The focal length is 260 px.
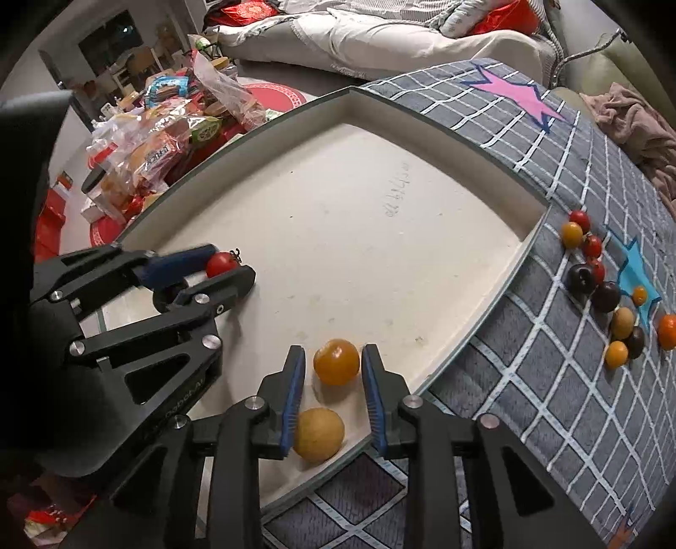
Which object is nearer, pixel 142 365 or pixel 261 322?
pixel 142 365

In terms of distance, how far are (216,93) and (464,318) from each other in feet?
2.082

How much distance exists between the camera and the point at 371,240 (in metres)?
0.163

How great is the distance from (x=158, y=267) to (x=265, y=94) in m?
0.813

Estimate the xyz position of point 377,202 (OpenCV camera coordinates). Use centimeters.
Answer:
(3.2, -6.0, 17.4)

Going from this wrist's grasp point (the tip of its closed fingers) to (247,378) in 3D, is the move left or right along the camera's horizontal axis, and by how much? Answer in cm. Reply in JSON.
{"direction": "left", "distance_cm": 4.9}

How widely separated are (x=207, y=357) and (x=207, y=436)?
0.094 ft

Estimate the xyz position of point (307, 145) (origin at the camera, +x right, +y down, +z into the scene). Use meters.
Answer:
(-0.022, -0.128, 0.209)

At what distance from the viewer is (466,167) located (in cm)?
16.8

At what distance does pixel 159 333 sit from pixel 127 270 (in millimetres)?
60

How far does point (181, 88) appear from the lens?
49.7 cm

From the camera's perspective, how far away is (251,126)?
1.678 feet

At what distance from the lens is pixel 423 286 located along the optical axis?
148 millimetres

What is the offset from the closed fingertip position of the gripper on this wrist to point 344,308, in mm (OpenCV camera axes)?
(6, -25, 19)

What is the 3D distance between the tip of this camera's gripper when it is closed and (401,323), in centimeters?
4.3

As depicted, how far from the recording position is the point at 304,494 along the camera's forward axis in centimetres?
11.2

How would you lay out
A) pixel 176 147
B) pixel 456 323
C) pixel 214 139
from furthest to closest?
pixel 214 139
pixel 176 147
pixel 456 323

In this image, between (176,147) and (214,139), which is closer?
(176,147)

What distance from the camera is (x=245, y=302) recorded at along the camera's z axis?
0.156m

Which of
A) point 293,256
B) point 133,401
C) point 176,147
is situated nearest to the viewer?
point 133,401

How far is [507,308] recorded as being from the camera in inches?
5.45

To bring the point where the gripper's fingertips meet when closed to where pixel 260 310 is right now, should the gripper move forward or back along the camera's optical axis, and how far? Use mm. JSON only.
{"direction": "forward", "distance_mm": 24}

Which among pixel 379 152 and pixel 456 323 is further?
pixel 379 152

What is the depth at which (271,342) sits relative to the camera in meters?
0.145

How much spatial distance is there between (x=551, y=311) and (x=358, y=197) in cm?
16.3

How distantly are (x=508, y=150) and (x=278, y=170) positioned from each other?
0.755ft

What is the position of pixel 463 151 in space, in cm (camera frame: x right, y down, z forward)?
(10.3, -10.7, 16.3)
